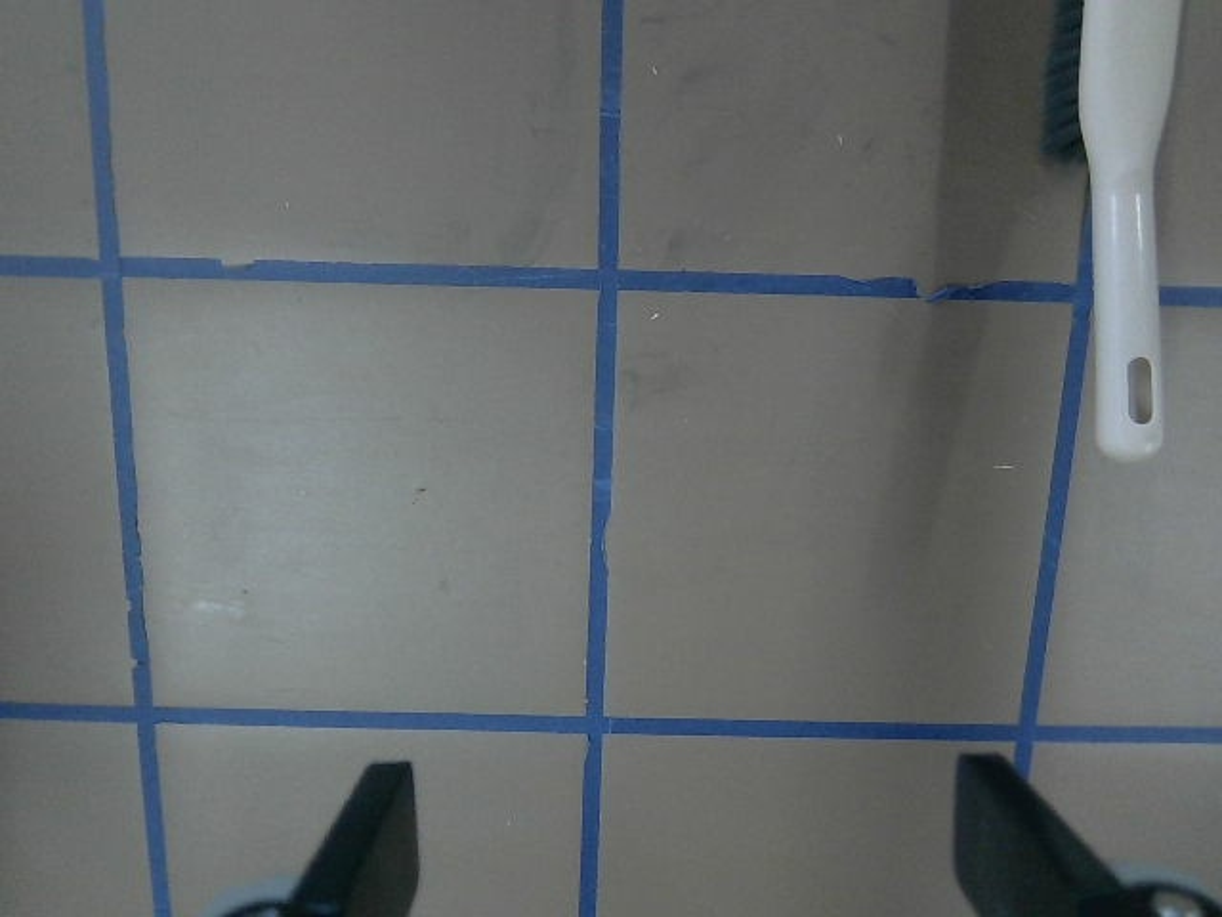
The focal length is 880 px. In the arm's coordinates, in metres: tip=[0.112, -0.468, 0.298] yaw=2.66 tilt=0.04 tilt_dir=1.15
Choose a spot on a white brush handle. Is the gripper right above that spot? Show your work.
White brush handle: pixel (1131, 37)
Going straight down, the gripper lands at: (638, 491)
Offset right in the picture ≈ 0.206 m
Offset up in the picture ≈ 0.202 m
Picture right, in the arm's axes = (cos(yaw), sin(yaw)) = (cos(2.66), sin(2.66)) = (-0.886, 0.463)
Picture up, in the arm's axes = (-sin(yaw), cos(yaw)) = (-0.463, -0.886)
Move = offset right × picture right + offset up × picture up = 0.206 × (-0.886, 0.463) + 0.202 × (-0.463, -0.886) = (-0.276, -0.084) m
New position = tip + move = (0.112, -0.468) + (-0.276, -0.084) = (-0.164, -0.552) m
Length of the move = √((-0.276)² + (-0.084)²) = 0.288 m
Lined up (within 0.02 m)? 0.288 ≥ 0.02, so no
